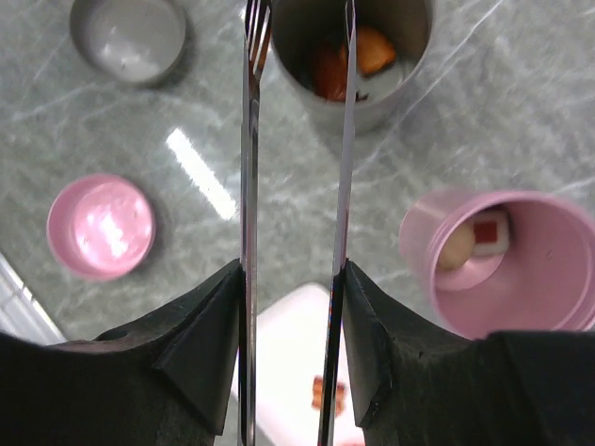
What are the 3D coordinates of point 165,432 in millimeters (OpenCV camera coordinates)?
(-26, 41, 72)

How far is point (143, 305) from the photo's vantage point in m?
0.433

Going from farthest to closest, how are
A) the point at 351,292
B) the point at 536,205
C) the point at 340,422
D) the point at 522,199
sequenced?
the point at 340,422
the point at 536,205
the point at 522,199
the point at 351,292

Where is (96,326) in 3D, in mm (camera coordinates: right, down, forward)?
(-241, 125, 446)

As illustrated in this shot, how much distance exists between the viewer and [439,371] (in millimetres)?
46

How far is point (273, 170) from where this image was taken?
393mm

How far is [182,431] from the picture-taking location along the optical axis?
7.8 cm

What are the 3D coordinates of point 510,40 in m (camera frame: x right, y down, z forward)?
(0.203, -0.174, 0.345)

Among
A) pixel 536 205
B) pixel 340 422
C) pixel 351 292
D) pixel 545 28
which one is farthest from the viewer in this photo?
pixel 340 422

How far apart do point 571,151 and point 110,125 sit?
479mm

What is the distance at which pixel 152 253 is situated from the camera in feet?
1.392

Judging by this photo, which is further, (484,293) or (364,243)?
(364,243)

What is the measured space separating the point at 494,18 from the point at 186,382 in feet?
1.344

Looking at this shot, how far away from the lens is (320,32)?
32.8 cm

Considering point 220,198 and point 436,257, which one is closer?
point 436,257

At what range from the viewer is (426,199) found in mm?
362

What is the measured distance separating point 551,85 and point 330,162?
8.74 inches

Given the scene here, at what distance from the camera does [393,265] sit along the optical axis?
1.265ft

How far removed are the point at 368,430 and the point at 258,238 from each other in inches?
12.95

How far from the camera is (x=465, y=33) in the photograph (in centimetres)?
35.0

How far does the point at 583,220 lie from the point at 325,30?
9.92 inches

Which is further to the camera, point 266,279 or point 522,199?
point 266,279

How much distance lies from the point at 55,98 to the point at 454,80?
432 mm
